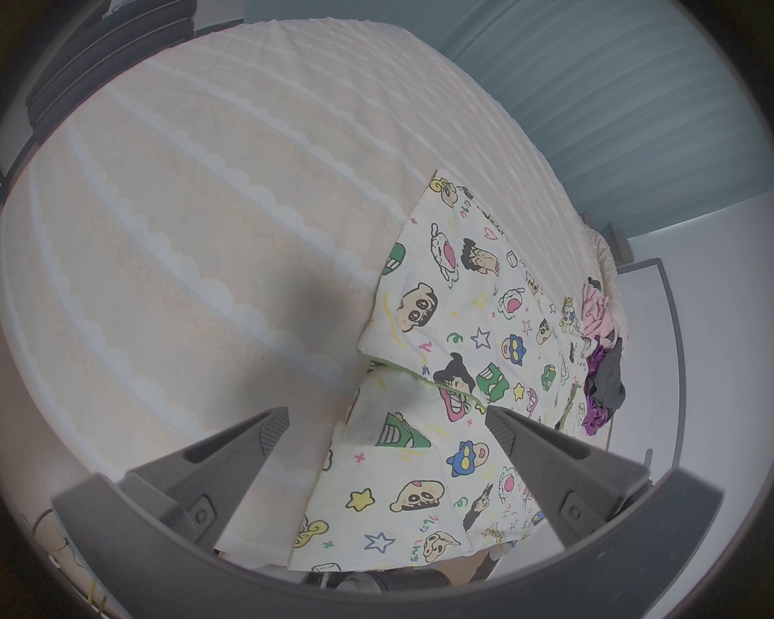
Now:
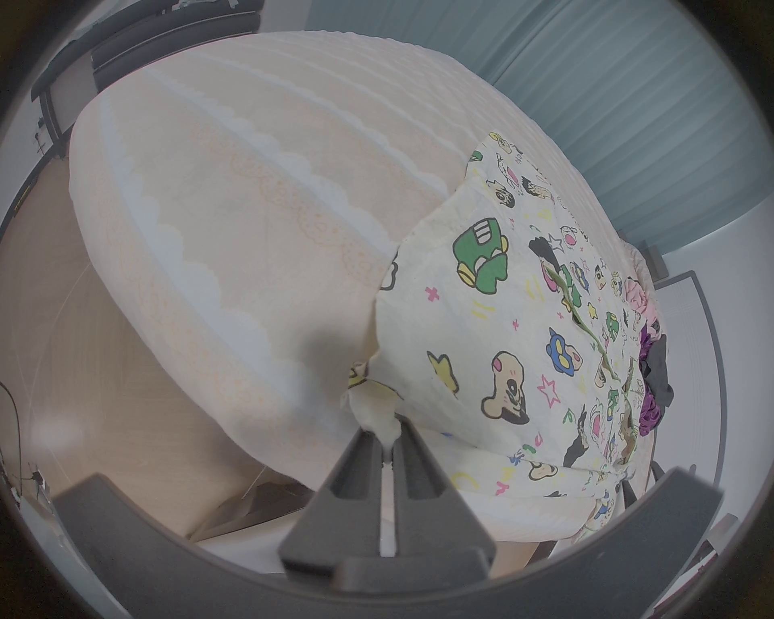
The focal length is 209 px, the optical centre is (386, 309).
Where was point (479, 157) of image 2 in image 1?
[400, 258]
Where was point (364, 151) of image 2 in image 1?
[240, 362]
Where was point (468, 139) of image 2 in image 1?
[390, 219]
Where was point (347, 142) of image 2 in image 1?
[220, 354]
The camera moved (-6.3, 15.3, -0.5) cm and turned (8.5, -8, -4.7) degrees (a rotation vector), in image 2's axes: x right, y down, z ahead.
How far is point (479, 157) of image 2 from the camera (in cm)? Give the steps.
In image 1: (400, 258)
Lens distortion: too large to triangulate
Estimated depth ≈ 19.0 cm
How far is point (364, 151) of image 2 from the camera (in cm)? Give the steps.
In image 1: (240, 362)
Lens distortion: too large to triangulate
Estimated depth ≈ 12.4 cm
